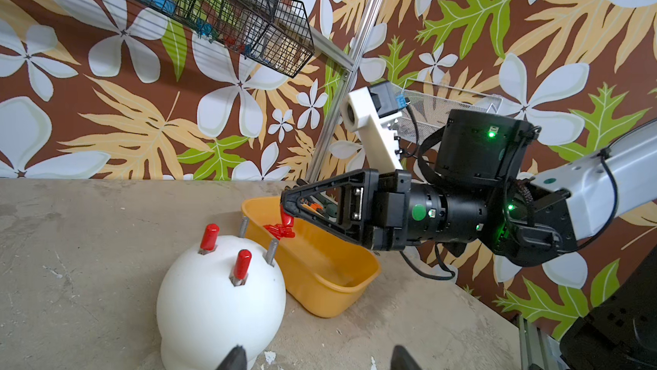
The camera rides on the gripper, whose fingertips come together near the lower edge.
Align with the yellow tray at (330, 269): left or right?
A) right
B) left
A) right
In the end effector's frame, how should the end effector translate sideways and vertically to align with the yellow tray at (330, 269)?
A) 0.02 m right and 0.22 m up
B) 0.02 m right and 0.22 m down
B) 0.02 m right and 0.22 m down
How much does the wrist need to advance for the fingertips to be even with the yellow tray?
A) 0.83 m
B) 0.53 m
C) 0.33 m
C) 0.33 m
